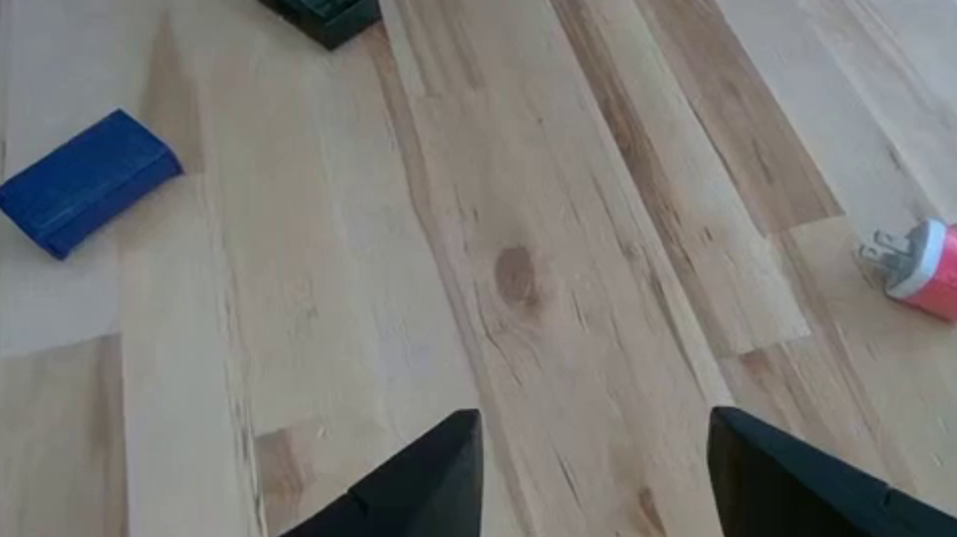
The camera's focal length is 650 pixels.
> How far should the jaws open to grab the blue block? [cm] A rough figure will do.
4 cm
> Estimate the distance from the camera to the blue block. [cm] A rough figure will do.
26 cm
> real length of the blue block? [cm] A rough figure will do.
6 cm
